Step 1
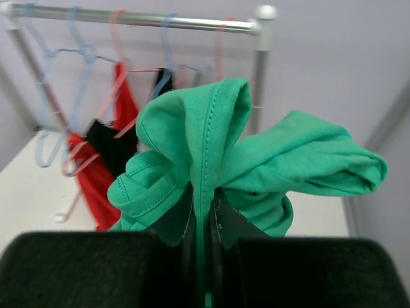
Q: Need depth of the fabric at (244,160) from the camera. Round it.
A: 13 cm
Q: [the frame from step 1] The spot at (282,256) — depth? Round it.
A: 3 cm
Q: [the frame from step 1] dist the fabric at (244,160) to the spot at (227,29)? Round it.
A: 35 cm
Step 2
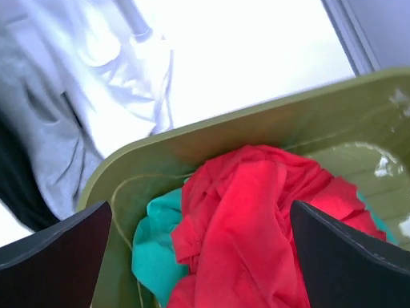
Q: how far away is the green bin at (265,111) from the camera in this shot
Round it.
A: 30 cm
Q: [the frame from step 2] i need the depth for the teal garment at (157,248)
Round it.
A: 33 cm
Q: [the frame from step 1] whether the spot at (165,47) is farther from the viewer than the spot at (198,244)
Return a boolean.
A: true
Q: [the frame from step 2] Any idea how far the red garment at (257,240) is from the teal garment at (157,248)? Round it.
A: 12 cm
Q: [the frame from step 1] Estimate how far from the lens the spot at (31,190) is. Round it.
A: 78 cm
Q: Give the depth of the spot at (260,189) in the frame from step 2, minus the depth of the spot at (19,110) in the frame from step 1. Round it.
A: -63 cm
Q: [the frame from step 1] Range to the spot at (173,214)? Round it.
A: 9 cm
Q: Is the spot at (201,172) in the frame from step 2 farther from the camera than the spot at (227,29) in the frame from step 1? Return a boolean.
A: false
